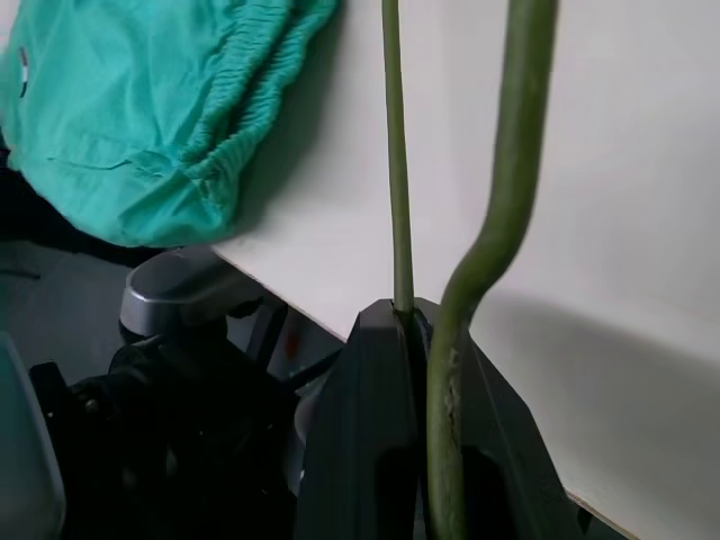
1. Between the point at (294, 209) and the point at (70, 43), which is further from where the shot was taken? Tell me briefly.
The point at (70, 43) is further away.
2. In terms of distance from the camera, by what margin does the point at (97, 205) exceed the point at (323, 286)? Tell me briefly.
My estimate is 3.1 centimeters.
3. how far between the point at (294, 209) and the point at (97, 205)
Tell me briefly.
Just about 9.6 centimeters.
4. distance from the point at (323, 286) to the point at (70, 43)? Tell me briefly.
Approximately 21.9 centimeters.
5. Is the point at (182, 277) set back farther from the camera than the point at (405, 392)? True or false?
true
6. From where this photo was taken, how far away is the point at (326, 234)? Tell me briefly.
Maybe 16.7 centimeters.
